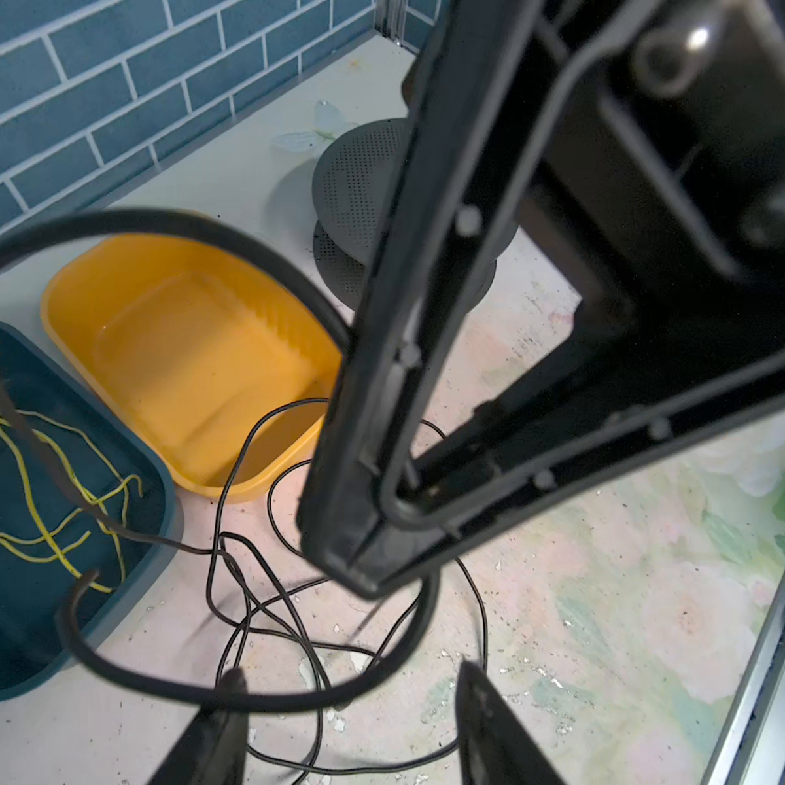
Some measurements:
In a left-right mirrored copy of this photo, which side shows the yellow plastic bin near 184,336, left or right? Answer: right
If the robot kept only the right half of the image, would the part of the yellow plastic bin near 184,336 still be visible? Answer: no
